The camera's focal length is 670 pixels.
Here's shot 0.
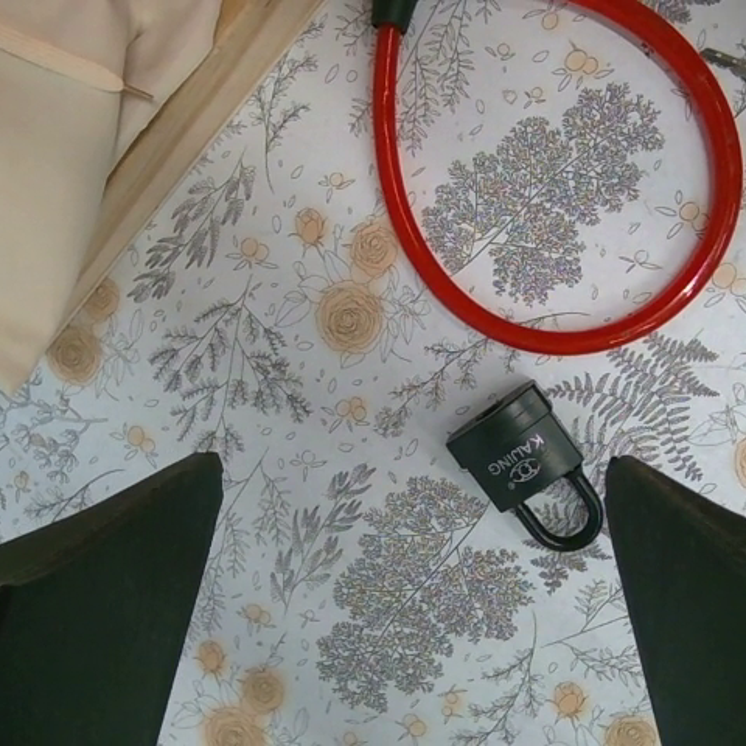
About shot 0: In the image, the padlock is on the right.
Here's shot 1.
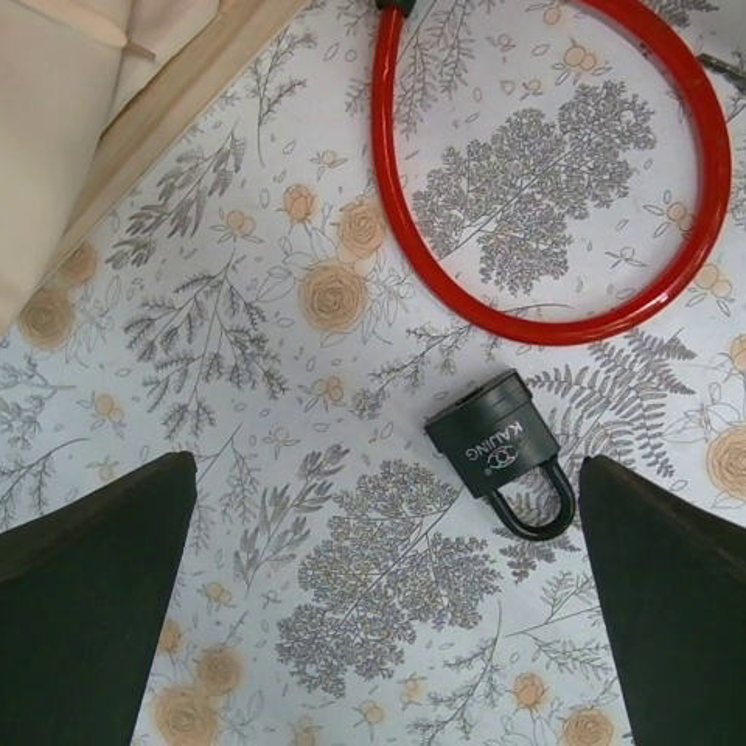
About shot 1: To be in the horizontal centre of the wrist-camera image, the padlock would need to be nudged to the left.
